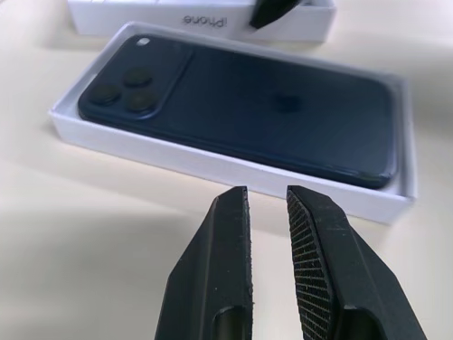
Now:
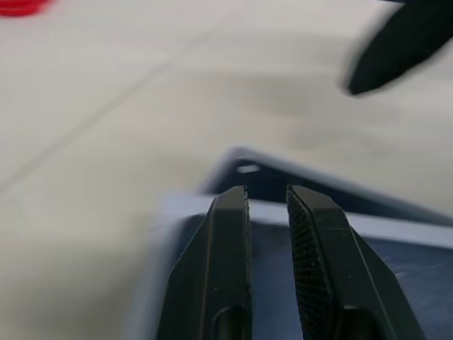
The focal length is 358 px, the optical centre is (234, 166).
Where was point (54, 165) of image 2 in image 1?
out of view
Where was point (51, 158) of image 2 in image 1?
out of view
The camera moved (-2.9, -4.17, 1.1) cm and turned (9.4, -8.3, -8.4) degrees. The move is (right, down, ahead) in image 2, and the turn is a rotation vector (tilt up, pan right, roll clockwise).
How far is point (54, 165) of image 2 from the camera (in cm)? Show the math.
Match in image 1: out of view, so can't triangulate
Estimated depth ≈ 24.3 cm
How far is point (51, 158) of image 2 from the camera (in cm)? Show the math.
Match in image 1: out of view, so can't triangulate
Estimated depth ≈ 24.9 cm
